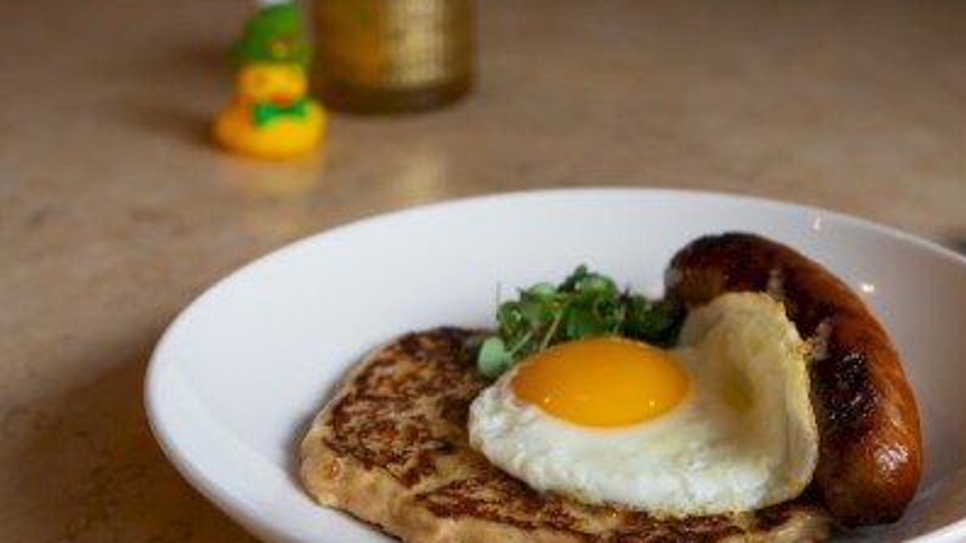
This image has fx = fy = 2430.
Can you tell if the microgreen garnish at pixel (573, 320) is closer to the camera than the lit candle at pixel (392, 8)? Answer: yes
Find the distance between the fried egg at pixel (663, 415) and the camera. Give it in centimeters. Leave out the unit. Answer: 65.6
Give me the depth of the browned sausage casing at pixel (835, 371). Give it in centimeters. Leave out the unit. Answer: 63.8
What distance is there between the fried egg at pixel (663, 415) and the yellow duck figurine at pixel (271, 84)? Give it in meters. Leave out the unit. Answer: 0.342
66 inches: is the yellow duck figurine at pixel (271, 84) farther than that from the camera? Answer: no
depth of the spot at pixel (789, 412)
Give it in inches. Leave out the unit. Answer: 24.9
